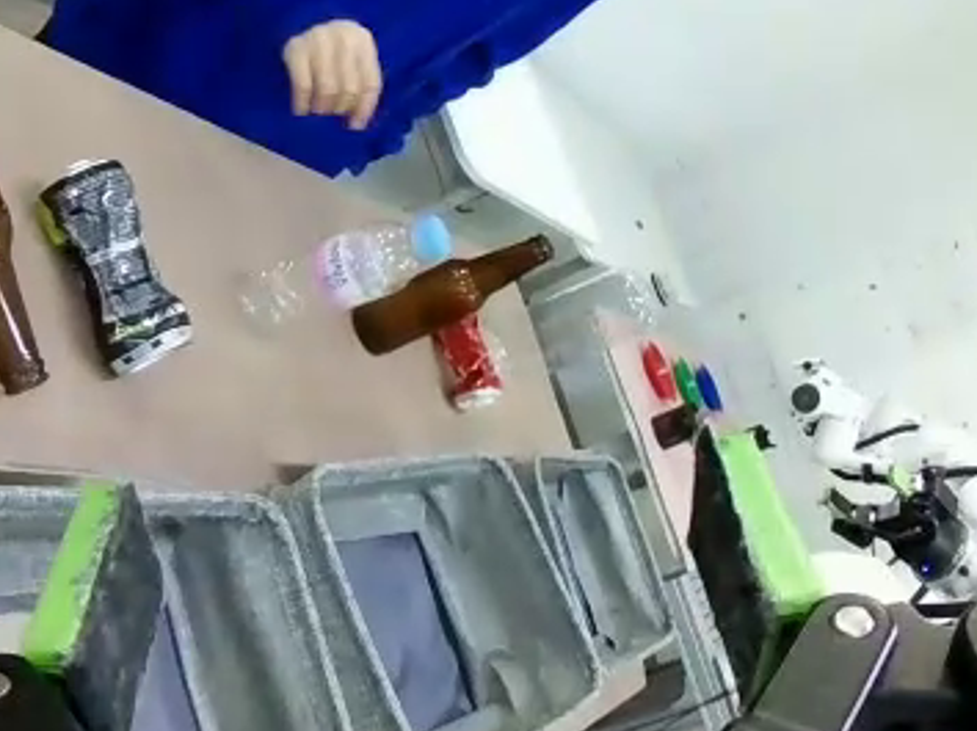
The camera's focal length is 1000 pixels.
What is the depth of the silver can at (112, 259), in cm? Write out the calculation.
Physical span ≈ 12.6 cm
Endpoints: (73, 170), (157, 359)
Span in pixels = √((157 - 73)² + (359 - 170)²) = 207 px
Distance from the camera = focal length · physical span / span in pixels = 1000 · 12.6 / 207 = 60.9 cm
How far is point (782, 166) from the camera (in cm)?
324.3
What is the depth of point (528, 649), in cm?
77.7
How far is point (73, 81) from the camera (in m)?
0.70
